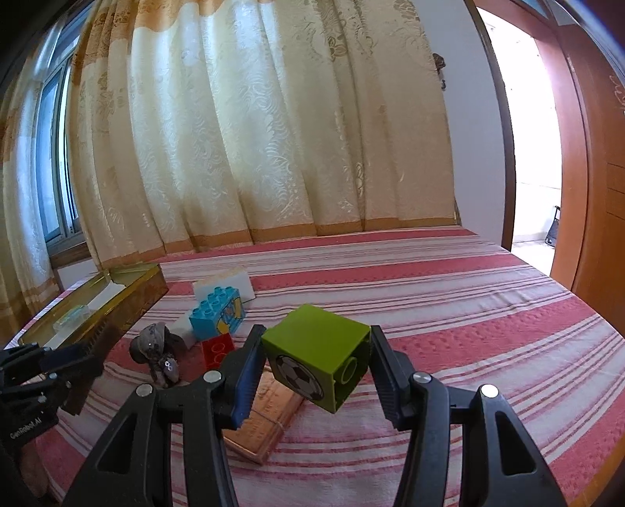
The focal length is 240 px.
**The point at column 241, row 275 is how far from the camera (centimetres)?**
30.0 centimetres

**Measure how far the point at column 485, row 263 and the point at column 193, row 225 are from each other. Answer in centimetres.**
63.5 centimetres

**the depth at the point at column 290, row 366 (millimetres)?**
96 millimetres

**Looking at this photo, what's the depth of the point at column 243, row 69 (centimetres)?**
36.4 centimetres

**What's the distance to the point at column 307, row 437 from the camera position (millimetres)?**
131 millimetres

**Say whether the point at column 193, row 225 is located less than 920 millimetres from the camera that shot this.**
yes

